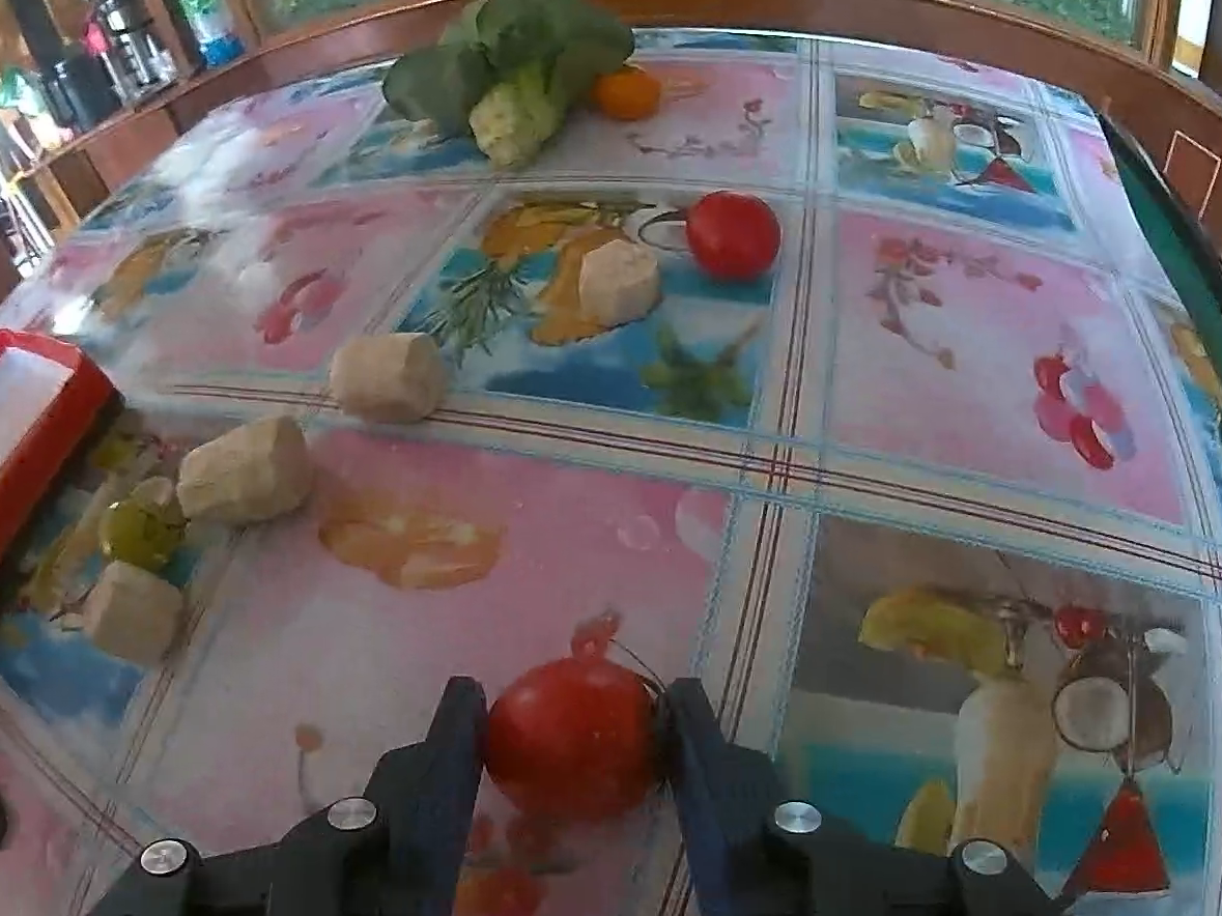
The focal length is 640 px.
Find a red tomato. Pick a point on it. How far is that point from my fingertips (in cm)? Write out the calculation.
Where the fingertips would meet: pixel (571, 705), depth ≈ 12.9 cm
Red tomato: pixel (570, 741), depth ≈ 10.3 cm
Ahead = object depth - fingertip depth = 10.3 - 12.9 = -2.6 cm
Right of the fingertips ≈ 0.0 cm
Down from the fingertips ≈ -0.1 cm
Distance = √(ahead² + right² + down²) = √((-2.6)² + 0.0² + (-0.1)²) = 2.6 cm
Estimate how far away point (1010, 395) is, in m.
0.154
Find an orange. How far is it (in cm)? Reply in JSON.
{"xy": [630, 93], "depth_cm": 26.5}
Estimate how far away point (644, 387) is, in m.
0.175
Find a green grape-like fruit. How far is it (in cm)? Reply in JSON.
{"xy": [138, 531], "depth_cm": 15.7}
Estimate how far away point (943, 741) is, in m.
0.111
